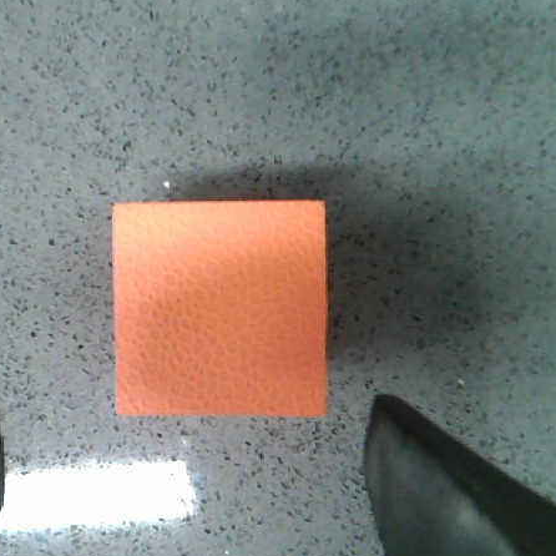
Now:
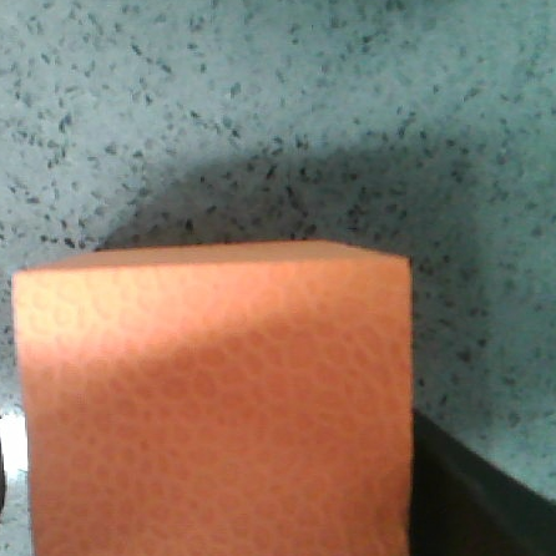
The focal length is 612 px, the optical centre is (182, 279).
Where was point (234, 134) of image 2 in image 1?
[234, 154]
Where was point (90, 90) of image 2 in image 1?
[143, 125]
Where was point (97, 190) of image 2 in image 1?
[145, 187]
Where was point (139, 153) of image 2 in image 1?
[173, 165]
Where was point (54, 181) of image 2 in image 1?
[117, 181]
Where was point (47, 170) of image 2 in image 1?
[114, 174]
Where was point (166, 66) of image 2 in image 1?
[192, 112]
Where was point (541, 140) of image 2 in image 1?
[432, 162]
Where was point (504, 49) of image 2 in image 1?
[406, 105]
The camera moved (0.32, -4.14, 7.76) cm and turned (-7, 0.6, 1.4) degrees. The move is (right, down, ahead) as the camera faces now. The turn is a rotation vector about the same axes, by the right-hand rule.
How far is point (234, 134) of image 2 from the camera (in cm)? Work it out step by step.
Match in image 1: (234, 154)
Lens distortion: small
Without the rotation = (234, 154) rotated by (7, -0.6, -1.4) degrees = (225, 73)
Parallax in y = 73 - 134 = -61 px
Pixels from centre = 73 - 279 = -206 px
Depth = (focal length × move down - pixels from centre × move ahead) / parallax = (612 × (-4.14) - (-206) × 7.76) / (-61) = (-2533.68 - (-1598.56)) / (-61) = -935.12 / (-61) = 15.3 cm
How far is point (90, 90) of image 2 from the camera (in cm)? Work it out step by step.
Match in image 1: (143, 125)
Lens distortion: small
Without the rotation = (143, 125) rotated by (7, -0.6, -1.4) degrees = (130, 44)
Parallax in y = 44 - 90 = -46 px
Pixels from centre = 44 - 279 = -235 px
Depth = (focal length × move down - pixels from centre × move ahead) / parallax = (612 × (-4.14) - (-235) × 7.76) / (-46) = (-2533.68 - (-1823.6)) / (-46) = -710.08 / (-46) = 15.4 cm
